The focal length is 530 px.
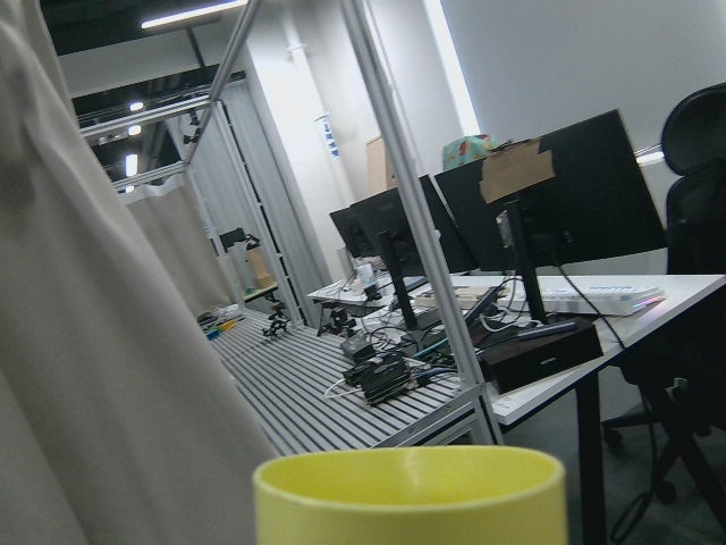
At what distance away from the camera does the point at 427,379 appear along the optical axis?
1.075 metres

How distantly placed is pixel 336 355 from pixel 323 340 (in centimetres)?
24.3

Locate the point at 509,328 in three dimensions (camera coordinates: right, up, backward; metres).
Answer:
(0.341, -0.125, -1.222)

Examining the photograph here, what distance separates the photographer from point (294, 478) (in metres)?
0.155

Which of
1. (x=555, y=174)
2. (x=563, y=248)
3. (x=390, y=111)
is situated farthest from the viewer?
(x=563, y=248)

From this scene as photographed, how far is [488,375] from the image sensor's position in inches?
42.97

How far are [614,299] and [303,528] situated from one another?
1.230 metres

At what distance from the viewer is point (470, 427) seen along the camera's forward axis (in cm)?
95.3

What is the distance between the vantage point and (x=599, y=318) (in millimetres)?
1221

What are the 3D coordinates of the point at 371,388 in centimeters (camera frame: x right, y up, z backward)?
(1.7, -23.5, -108.3)

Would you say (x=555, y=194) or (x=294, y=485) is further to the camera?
(x=555, y=194)

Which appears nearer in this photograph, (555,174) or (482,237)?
(555,174)

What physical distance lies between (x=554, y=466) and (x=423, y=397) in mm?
901

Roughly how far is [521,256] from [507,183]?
179mm

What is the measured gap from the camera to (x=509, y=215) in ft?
4.173

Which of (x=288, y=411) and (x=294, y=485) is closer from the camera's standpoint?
(x=294, y=485)

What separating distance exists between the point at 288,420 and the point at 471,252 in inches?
31.37

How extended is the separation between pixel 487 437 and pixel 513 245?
0.499 meters

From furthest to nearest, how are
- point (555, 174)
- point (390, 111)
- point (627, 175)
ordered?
point (555, 174) → point (627, 175) → point (390, 111)

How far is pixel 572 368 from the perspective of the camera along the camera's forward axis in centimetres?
104.9

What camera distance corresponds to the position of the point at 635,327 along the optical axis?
1108mm

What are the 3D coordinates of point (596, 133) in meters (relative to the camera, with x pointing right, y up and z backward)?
(0.486, 0.295, -1.098)

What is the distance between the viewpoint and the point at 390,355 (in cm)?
113.9
